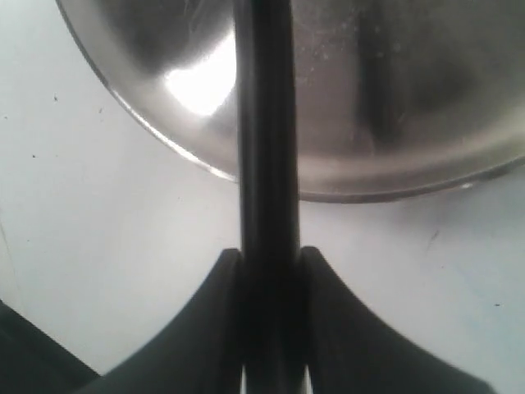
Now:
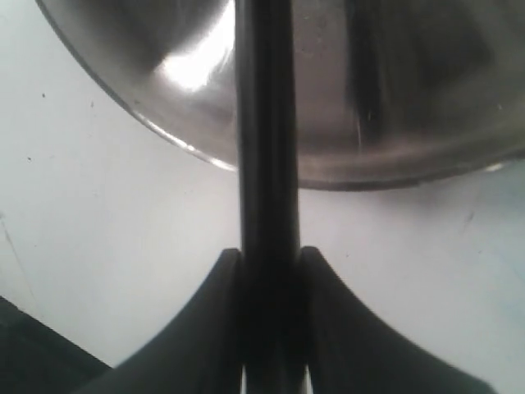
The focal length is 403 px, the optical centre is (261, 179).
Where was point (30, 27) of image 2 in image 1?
[49, 36]
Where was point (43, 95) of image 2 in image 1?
[56, 98]
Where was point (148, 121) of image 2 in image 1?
[152, 127]
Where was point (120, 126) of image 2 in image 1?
[124, 132]
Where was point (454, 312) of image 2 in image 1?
[419, 325]
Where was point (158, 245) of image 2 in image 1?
[149, 246]
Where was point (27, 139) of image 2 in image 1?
[34, 139]
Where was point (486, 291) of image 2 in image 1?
[448, 306]
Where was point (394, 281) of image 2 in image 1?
[365, 293]
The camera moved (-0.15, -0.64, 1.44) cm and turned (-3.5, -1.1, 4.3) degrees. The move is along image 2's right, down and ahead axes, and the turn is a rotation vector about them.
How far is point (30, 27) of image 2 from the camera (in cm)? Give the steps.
Match in image 1: (49, 36)
Lens distortion: small
With the camera's turn undone = (49, 36) rotated by (3.5, 1.1, -4.3) degrees = (43, 26)
Shift in x = 43 - 30 = 13 px
Pixels from centre = 43 - 261 = -218 px
Depth = (focal length * move right - pixels from centre * move ahead) / shift = (403 * (-0.15) - (-218) * 1.44) / 13 = (-60.45 - (-313.92)) / 13 = 253.47 / 13 = 19.5 cm
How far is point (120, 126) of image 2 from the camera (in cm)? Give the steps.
Match in image 1: (124, 132)
Lens distortion: small
With the camera's turn undone = (124, 132) rotated by (3.5, 1.1, -4.3) degrees = (127, 117)
Shift in y = 117 - 126 = -9 px, too small to triangulate
Depth by eye ≈ 19.0 cm
